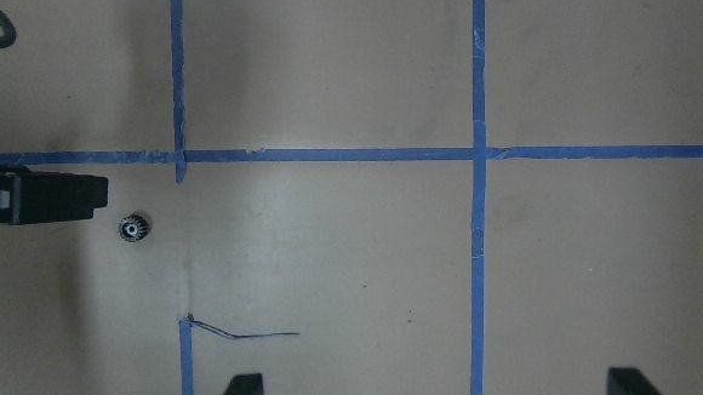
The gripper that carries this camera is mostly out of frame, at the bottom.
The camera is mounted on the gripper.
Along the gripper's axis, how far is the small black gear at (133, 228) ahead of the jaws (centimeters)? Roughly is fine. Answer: 31 centimeters
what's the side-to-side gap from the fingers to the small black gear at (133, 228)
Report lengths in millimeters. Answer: left by 228 millimeters
